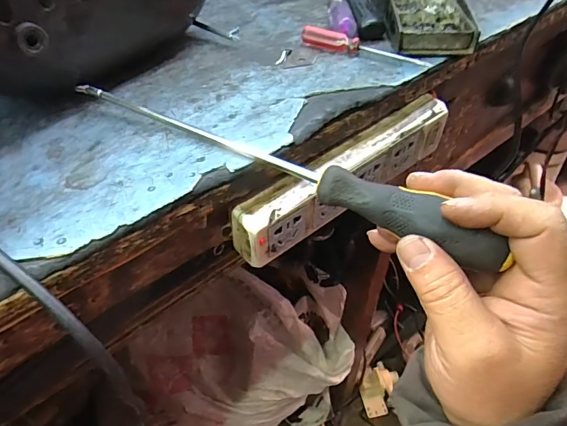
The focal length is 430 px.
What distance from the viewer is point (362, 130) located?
1.118ft

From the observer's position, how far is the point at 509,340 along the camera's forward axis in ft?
0.677

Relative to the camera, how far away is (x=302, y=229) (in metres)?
0.322

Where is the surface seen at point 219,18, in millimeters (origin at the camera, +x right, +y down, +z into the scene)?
(-68, -207, 457)

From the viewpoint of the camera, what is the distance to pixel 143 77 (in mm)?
365

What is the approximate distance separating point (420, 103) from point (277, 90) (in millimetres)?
127

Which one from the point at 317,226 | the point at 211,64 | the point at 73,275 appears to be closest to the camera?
the point at 73,275

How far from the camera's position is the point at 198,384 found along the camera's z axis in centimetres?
70.8

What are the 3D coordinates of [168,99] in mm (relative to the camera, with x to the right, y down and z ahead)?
(-90, -89, 337)

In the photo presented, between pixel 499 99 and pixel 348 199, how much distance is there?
1.456ft

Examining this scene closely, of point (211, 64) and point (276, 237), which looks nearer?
point (276, 237)

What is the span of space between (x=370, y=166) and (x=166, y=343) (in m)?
0.526

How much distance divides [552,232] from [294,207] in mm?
154

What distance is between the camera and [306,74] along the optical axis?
1.168ft

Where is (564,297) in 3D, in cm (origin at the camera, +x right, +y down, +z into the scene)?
(13.2, 4.0, 20.2)

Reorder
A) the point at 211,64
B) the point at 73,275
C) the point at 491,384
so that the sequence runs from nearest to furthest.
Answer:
the point at 491,384
the point at 73,275
the point at 211,64

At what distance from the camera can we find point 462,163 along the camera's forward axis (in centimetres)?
58.6

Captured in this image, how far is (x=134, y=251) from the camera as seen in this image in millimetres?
251

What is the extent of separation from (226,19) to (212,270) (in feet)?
0.869

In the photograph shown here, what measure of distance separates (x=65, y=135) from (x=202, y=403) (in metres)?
0.543

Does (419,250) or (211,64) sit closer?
(419,250)

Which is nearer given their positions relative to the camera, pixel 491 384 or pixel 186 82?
pixel 491 384

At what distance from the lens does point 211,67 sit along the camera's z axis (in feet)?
1.228
